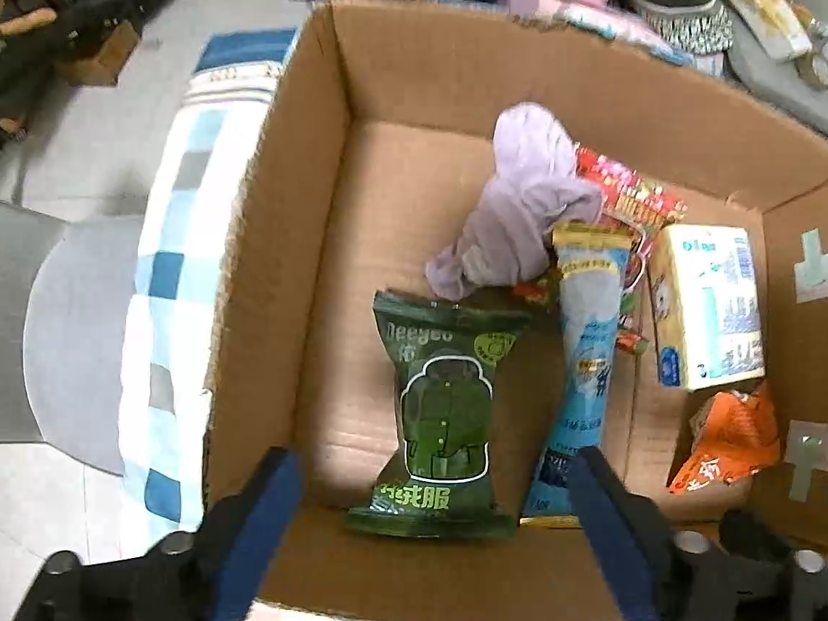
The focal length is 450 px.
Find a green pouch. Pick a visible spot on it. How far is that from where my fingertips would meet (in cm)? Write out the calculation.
Where the fingertips would meet: at (430, 447), depth ≈ 13.1 cm
Green pouch: at (446, 413), depth ≈ 19.8 cm
Forward = object depth - fingertip depth = 19.8 - 13.1 = 6.7 cm
Right of the fingertips ≈ 0.7 cm
Down from the fingertips ≈ 0.2 cm
Straight-line distance = √(forward² + right² + down²) = √(6.7² + 0.7² + 0.2²) = 6.7 cm
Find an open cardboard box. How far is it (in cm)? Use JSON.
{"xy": [282, 246], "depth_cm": 19.0}
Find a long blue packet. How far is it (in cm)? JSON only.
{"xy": [584, 362], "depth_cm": 21.5}
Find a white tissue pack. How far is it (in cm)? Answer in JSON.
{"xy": [711, 304], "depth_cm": 21.4}
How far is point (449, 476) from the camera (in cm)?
19.2
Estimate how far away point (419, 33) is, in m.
0.180
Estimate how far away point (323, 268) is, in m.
0.252
